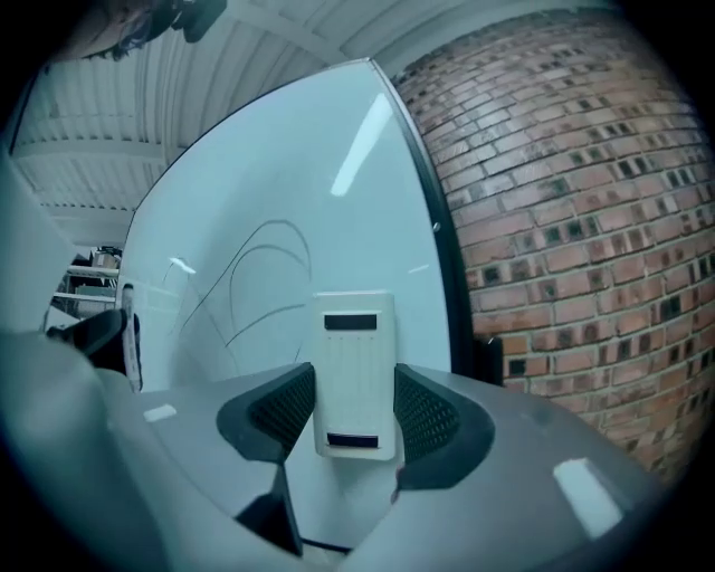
In camera coordinates, the eraser at <354, 375> has a depth of 3.6 in.
Measured in 3D, the distance from the point at <361, 173> to the eraser at <354, 375> is 6.9 in.
The point at <332, 247> appears at a camera distance of 5.7 in.
Along the camera's viewing axis, the point at <339, 339> is 3.8 in out.
The distance between the lens and the point at <249, 149> is 8.0 in.
Of the point at <343, 312> and the point at <361, 173>, nearest the camera position is the point at <343, 312>.
